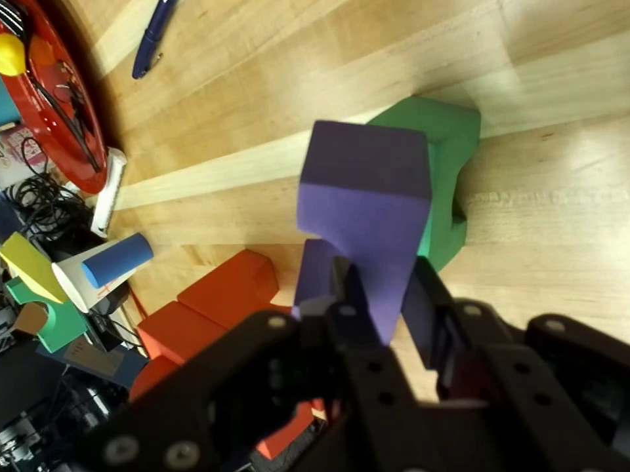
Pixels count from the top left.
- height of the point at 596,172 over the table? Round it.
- Measured up from the table, the point at 596,172 is at 0 cm.
